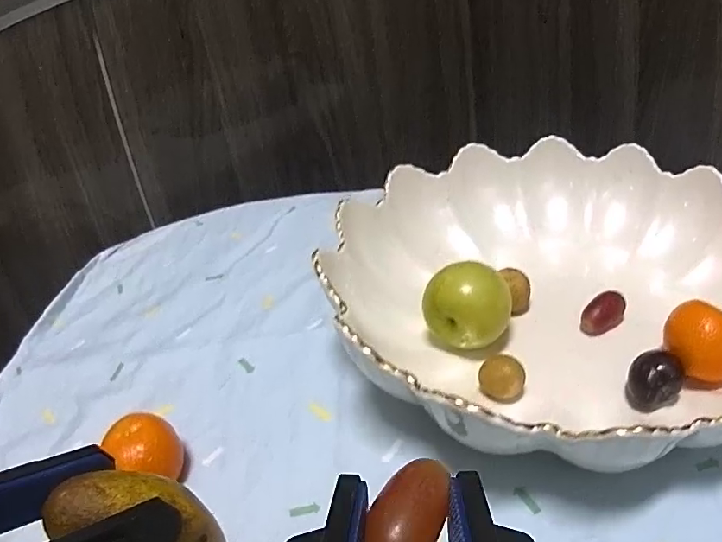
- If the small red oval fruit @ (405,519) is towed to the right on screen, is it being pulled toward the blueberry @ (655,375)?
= yes
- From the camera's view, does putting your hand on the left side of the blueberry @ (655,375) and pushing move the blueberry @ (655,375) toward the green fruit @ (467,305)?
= no
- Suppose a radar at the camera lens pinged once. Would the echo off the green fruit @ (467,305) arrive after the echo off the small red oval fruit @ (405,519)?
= yes
